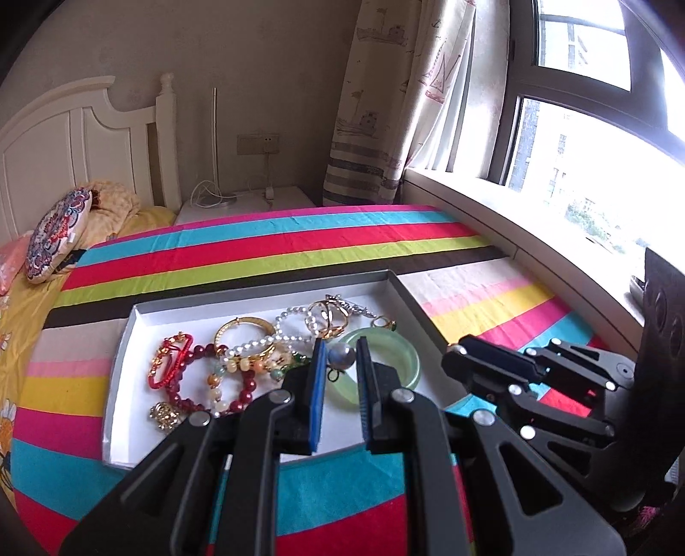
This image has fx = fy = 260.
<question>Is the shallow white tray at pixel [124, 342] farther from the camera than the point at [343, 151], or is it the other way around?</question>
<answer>the point at [343, 151]</answer>
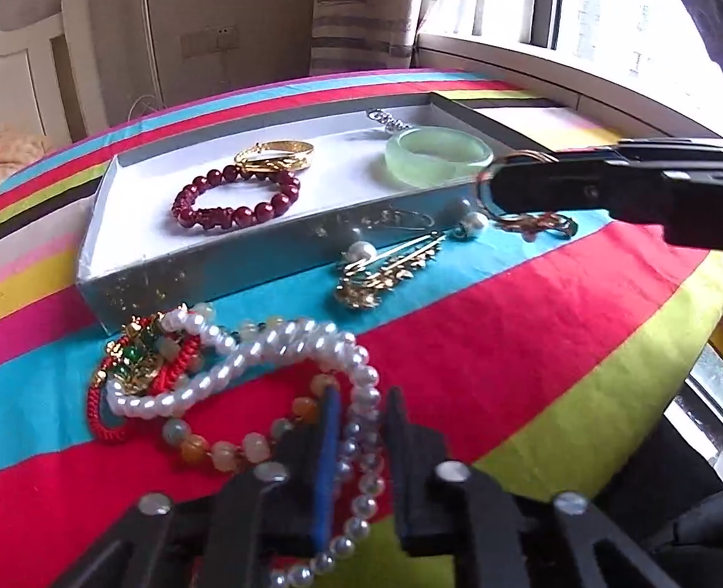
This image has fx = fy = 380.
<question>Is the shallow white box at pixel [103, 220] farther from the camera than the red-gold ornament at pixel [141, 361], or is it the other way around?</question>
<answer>the shallow white box</answer>
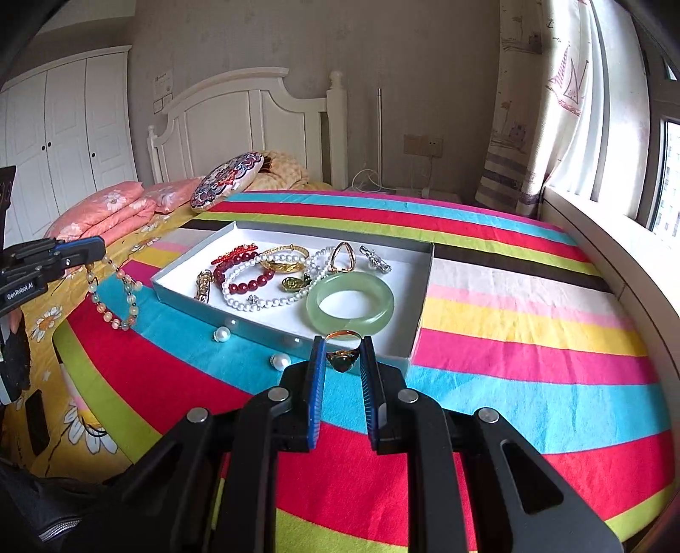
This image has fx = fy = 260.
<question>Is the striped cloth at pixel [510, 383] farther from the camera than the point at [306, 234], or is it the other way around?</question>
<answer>the point at [306, 234]</answer>
